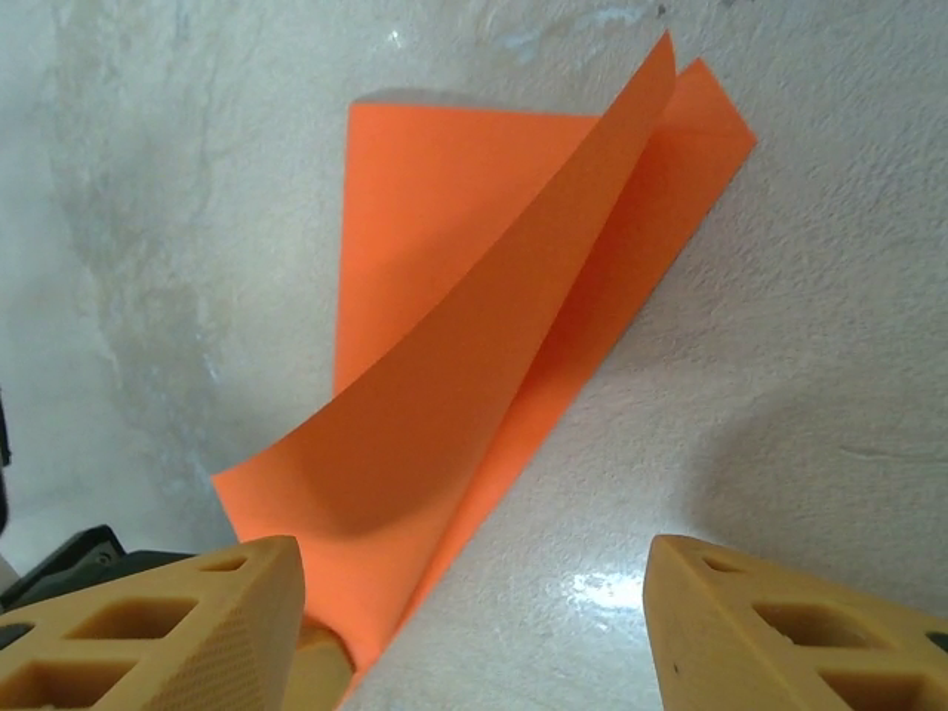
Question: What planar nudge makes the fingers point straight at the orange sheet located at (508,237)? In meters, please. Count right and up as positive.
Answer: (+0.004, +0.050)

Question: How far ahead of the fingertips is the orange sheet, measured along the gripper's pointing direction? In meters, please.
Answer: 0.011

